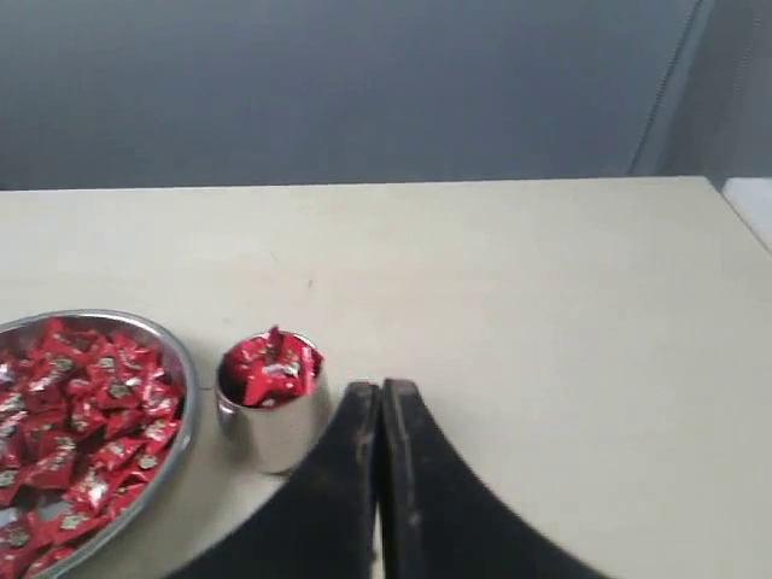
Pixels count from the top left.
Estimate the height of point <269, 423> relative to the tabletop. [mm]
66 millimeters.
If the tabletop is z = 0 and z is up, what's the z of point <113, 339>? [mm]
21 millimeters.
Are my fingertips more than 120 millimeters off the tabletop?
Yep.
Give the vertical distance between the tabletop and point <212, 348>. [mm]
0 millimeters.
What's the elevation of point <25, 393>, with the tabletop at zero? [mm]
29 millimeters.
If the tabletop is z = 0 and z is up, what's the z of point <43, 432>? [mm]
26 millimeters.
